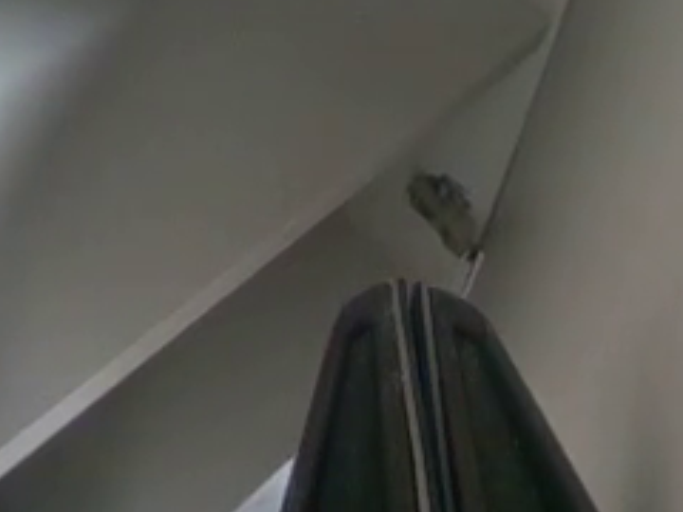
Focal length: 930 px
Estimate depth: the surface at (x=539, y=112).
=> I'd say 526 mm.
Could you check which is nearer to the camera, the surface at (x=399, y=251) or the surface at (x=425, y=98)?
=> The surface at (x=425, y=98) is the nearer one.
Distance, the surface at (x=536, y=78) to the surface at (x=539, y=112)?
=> About 23 mm apart.
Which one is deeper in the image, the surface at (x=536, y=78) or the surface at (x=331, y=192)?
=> I'd go with the surface at (x=536, y=78).
